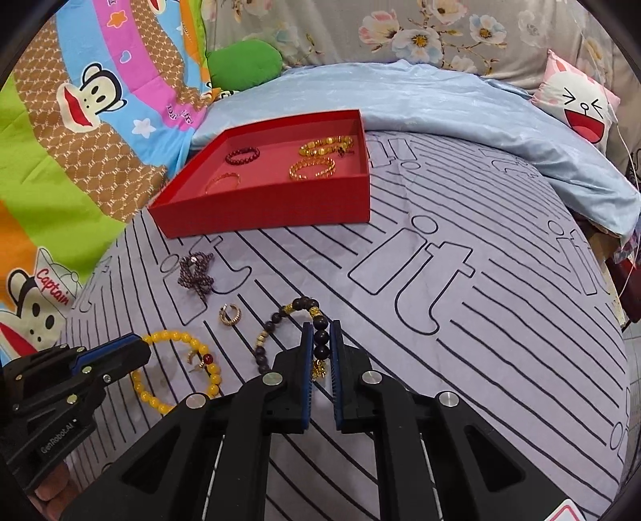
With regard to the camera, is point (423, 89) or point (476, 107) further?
point (423, 89)

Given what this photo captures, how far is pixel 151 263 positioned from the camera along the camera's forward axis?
0.24 m

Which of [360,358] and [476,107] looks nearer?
[360,358]

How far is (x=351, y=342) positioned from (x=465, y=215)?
0.566 ft

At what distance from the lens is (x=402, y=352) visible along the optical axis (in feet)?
0.48

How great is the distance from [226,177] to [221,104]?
1.620 ft

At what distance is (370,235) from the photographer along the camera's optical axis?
0.22 meters

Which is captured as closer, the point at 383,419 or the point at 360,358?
the point at 383,419

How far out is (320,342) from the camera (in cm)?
12.0

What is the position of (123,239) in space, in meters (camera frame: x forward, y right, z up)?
(0.285, -0.299, 0.045)

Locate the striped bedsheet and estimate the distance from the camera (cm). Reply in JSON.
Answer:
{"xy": [480, 321], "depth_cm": 14.9}

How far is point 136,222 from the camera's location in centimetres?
30.6

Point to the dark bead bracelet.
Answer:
[320,322]

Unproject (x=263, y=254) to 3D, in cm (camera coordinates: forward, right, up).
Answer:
(22.1, -5.3, 1.4)

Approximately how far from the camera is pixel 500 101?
0.48 meters

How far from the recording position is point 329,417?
12.9 centimetres

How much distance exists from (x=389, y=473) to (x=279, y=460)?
106 millimetres

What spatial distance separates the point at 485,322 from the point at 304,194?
0.574 ft

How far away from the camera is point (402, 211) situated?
23.1 cm
